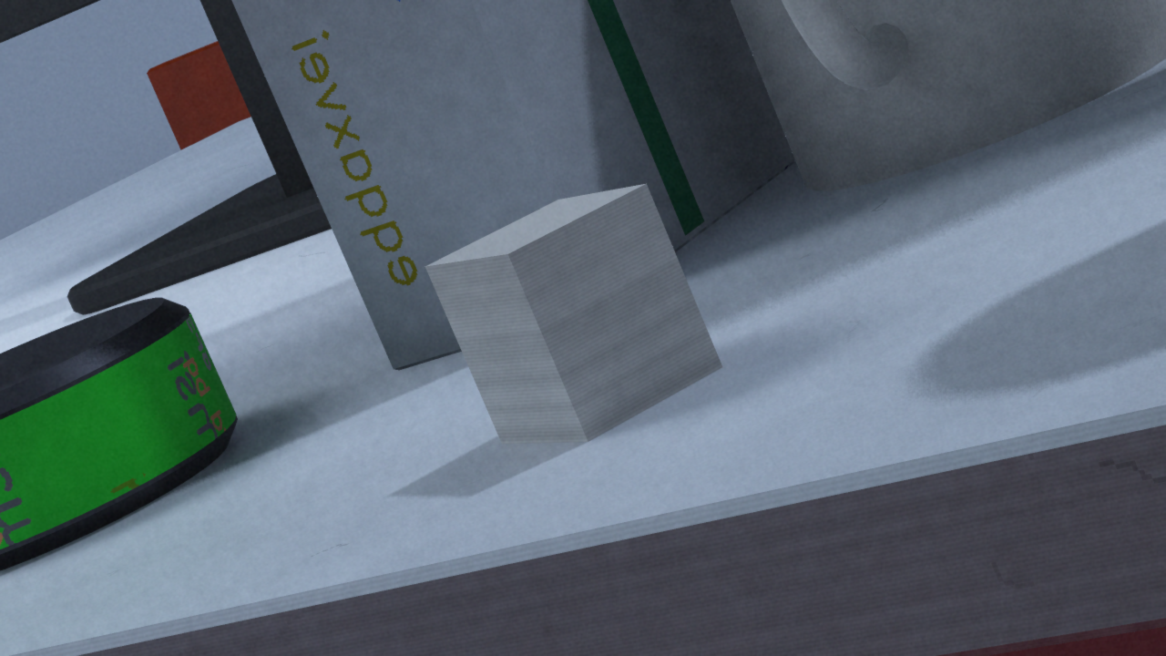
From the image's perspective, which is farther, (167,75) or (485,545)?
(167,75)

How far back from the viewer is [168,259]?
1013 mm

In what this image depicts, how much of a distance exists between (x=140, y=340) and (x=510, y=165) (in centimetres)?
8.7

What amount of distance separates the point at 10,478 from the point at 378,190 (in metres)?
0.101

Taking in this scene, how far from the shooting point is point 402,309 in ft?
2.058

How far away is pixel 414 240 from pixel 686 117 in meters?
0.075

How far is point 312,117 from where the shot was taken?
0.620 meters

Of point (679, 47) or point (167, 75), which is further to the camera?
point (167, 75)

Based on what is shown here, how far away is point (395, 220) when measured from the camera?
620 mm

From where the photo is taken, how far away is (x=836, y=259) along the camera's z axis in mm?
550

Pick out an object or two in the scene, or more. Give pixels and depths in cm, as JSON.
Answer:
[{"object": "block", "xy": [575, 317], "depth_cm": 48.3}]

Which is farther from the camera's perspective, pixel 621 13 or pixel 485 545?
pixel 621 13

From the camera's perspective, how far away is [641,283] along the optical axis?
19.28 inches

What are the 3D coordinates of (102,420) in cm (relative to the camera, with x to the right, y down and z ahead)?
(-10.0, 1.9, 59.3)

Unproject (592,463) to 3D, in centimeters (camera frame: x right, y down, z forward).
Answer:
(0.2, 2.2, 46.6)

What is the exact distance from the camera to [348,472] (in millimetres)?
544

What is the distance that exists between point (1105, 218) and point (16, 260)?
104.1 centimetres

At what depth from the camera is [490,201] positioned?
1.991 ft
